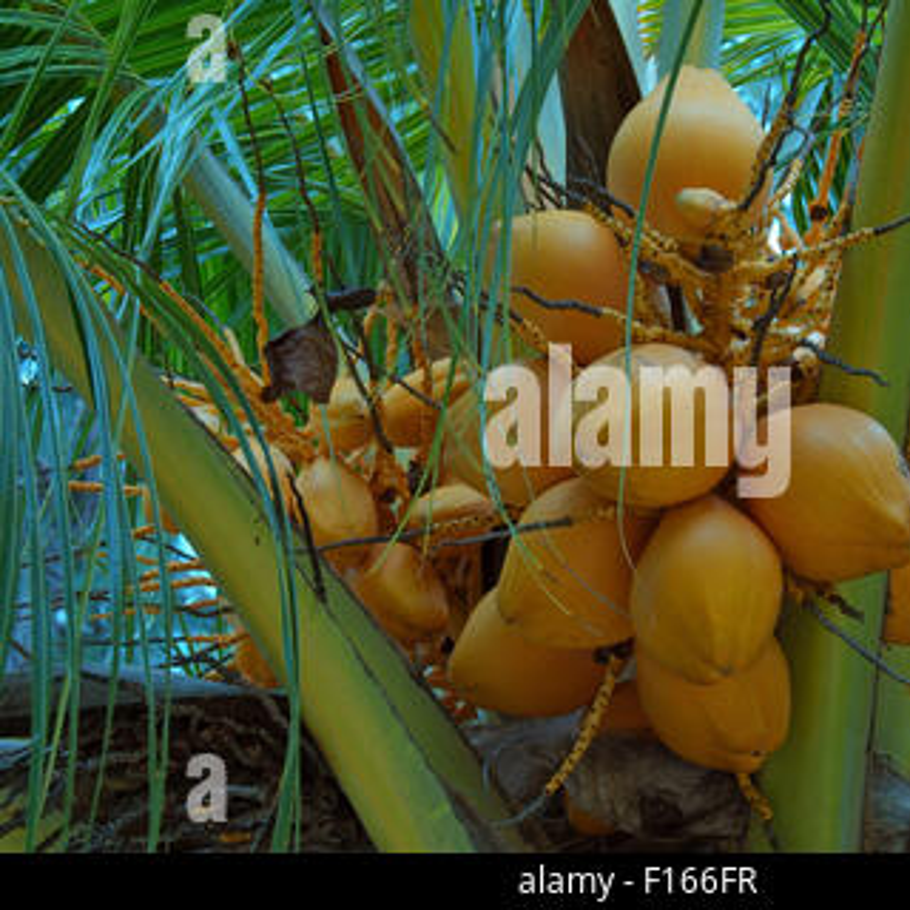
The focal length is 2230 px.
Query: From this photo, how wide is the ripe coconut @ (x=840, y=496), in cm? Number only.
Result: 19
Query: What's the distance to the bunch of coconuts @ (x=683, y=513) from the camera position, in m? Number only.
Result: 2.40
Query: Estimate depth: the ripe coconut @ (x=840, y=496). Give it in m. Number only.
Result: 2.35
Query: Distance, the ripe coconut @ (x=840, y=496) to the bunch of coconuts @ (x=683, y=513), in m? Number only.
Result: 0.17
